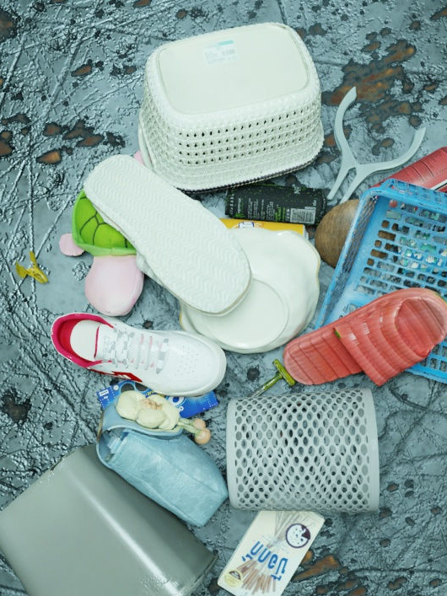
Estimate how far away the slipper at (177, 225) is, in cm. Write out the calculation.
Edge pixels: (92, 170), (245, 294)
Physical size across the view ~ 24.7 cm
Size in the image = sqrt((245 - 92)**2 + (294 - 170)**2) = 197 px
Focal length ~ 770 px
Distance from the camera = focal length * physical size / size in the image = 770 * 24.7 / 197 = 96.5 cm
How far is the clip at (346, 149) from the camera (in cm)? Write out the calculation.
Edge pixels: (327, 199), (425, 127)
Physical size across the view ~ 16.9 cm
Size in the image = sqrt((425 - 327)**2 + (199 - 127)**2) = 122 px
Distance from the camera = focal length * physical size / size in the image = 770 * 16.9 / 122 = 106.7 cm
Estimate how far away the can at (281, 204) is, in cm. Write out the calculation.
Edge pixels: (225, 198), (325, 208)
Physical size across the view ~ 13.8 cm
Size in the image = sqrt((325 - 225)**2 + (208 - 198)**2) = 100 px
Distance from the camera = focal length * physical size / size in the image = 770 * 13.8 / 100 = 106.3 cm
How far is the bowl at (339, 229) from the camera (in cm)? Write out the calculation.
Edge pixels: (354, 199), (329, 265)
Physical size across the view ~ 9.5 cm
Size in the image = sqrt((354 - 329)**2 + (265 - 199)**2) = 71 px
Distance from the camera = focal length * physical size / size in the image = 770 * 9.5 / 71 = 103.0 cm
